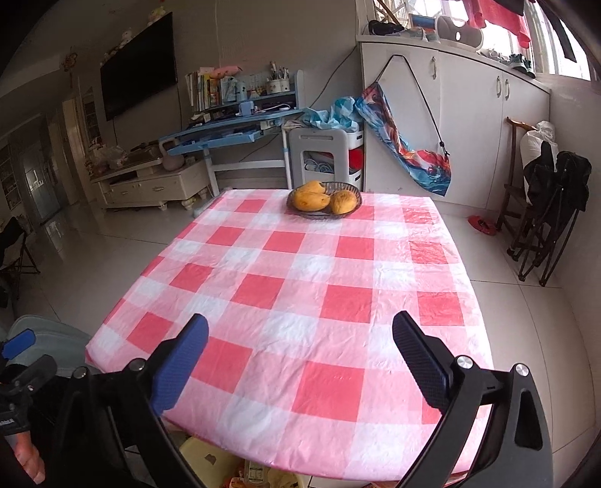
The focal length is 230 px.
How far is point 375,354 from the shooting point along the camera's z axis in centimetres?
19.9

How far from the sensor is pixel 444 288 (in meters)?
0.251

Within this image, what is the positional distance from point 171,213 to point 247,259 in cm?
154.1

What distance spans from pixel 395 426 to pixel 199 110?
1.704 m

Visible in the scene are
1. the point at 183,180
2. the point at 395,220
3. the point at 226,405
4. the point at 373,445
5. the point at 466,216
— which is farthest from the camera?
the point at 183,180

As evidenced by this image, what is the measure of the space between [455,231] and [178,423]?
4.558 feet

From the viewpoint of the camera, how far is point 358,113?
3.310ft

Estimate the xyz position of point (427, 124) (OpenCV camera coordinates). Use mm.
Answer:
(643, -611, 938)

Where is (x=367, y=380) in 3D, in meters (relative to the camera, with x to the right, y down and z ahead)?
(0.060, 0.122, 0.177)

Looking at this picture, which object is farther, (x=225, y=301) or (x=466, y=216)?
(x=466, y=216)

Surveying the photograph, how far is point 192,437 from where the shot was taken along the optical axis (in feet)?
0.454

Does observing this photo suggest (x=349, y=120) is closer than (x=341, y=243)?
No

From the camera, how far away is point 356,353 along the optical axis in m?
0.204

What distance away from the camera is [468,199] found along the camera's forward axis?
1.088 meters

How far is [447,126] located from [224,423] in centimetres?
135.5

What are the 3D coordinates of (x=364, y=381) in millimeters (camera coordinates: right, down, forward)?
(57, 122, 177)

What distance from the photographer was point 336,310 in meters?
0.252

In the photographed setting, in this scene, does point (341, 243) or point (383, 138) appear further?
point (383, 138)

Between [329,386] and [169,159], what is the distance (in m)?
1.676

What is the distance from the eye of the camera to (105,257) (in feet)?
3.906

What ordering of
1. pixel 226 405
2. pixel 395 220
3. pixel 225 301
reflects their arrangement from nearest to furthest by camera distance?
pixel 226 405, pixel 225 301, pixel 395 220

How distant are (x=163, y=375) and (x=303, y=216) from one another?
1.248 feet

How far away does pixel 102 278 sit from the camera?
1.011 meters
